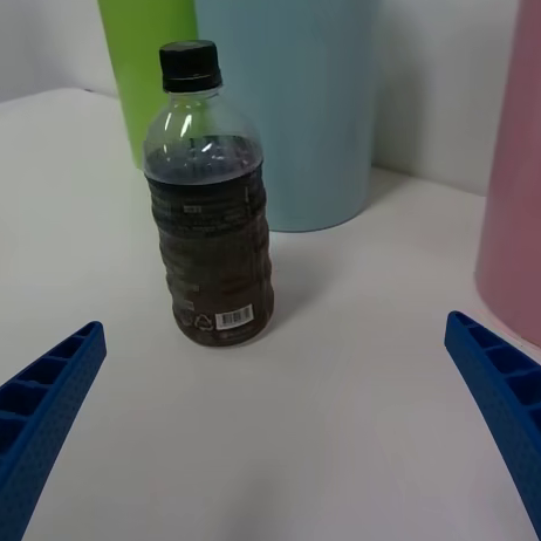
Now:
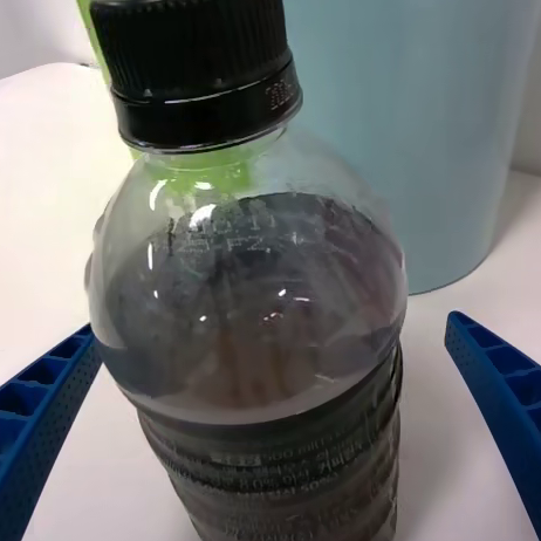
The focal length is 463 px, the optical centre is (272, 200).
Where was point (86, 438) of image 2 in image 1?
[107, 291]
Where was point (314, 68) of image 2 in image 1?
[247, 87]
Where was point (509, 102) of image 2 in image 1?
[358, 113]
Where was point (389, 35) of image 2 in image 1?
[284, 72]
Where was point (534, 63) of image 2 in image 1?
[398, 99]
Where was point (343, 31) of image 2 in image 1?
[261, 69]
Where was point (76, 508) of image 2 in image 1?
[104, 317]
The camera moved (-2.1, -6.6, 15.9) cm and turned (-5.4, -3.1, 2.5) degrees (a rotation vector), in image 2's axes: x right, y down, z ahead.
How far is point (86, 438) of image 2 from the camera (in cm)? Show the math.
In image 1: (107, 291)
Lens distortion: small
Corrected for the turn = (107, 291) rotated by (5.4, 3.1, -2.5) degrees = (140, 252)
Disparity in y = 252 − 438 = -186 px
Pixels from centre = 252 − 200 = 52 px
Depth = (focal length × move down − pixels from centre × move ahead) ÷ disparity = (463 × (-6.6) − 52 × 15.9) ÷ (-186) = (-3055.8 − 826.8) ÷ (-186) = -3882.6 ÷ (-186) = 20.9 cm
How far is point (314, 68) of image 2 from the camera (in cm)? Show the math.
In image 1: (247, 87)
Lens distortion: small
Corrected for the turn = (247, 87) rotated by (5.4, 3.1, -2.5) degrees = (266, 40)
Disparity in x = 266 − 314 = -48 px
Pixels from centre = 266 − 272 = -6 px
Depth = (focal length × move right − pixels from centre × move ahead) ÷ disparity = (463 × (-2.1) − (-6) × 15.9) ÷ (-48) = (-972.3 − (-95.4)) ÷ (-48) = -876.9 ÷ (-48) = 18.3 cm
